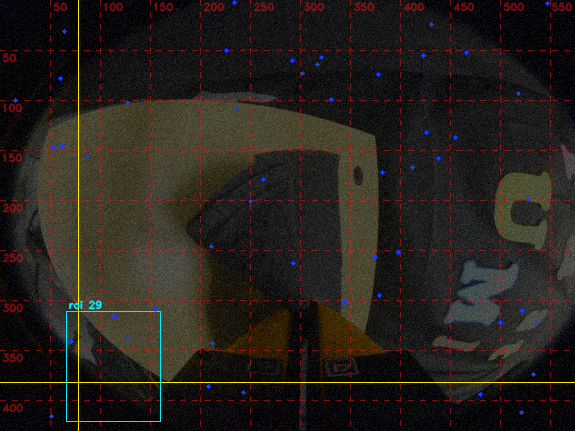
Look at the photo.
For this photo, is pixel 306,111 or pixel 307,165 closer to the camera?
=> Pixel 307,165
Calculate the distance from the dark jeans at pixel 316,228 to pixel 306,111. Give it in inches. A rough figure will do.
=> 40 inches
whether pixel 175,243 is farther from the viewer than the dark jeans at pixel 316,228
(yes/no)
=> No
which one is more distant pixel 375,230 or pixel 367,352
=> Pixel 375,230
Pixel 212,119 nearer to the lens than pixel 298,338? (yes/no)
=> No
